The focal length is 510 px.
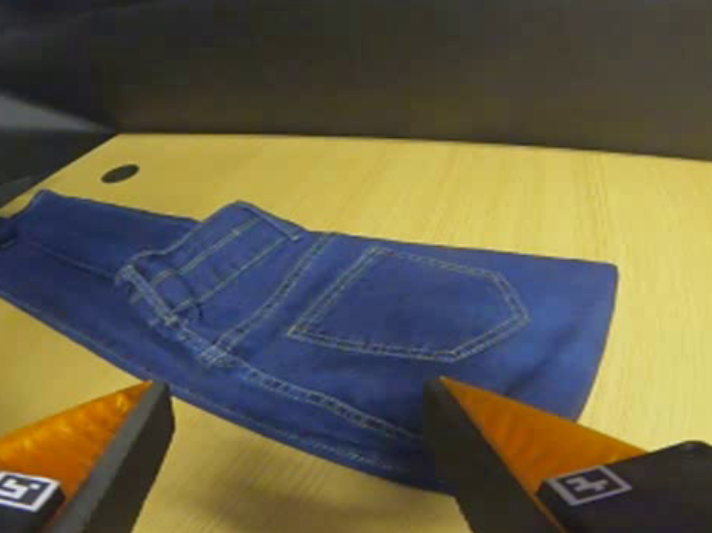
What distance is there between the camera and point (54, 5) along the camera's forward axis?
42.1 centimetres

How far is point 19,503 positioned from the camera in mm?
66

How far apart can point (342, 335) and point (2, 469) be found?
24.5cm

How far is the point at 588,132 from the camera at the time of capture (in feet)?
1.508

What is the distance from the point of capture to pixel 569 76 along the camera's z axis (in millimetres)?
404

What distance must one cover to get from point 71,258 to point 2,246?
13.1cm

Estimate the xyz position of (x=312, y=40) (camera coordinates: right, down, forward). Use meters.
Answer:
(-0.038, -0.252, 0.436)

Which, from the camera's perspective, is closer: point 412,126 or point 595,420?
point 595,420

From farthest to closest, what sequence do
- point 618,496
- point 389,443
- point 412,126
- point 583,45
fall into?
point 412,126 > point 583,45 > point 389,443 > point 618,496

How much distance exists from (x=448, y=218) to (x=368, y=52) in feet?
0.655

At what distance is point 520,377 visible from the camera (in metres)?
0.270

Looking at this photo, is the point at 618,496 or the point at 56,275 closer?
the point at 618,496

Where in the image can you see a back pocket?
[411,303]

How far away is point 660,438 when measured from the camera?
0.236 meters

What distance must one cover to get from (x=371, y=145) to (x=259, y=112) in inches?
5.58

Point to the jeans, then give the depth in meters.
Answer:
(288,318), 0.333 meters

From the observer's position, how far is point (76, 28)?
0.451 meters

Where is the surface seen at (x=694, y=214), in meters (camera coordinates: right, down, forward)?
(0.320, -0.042, 0.380)

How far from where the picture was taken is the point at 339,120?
53.6cm
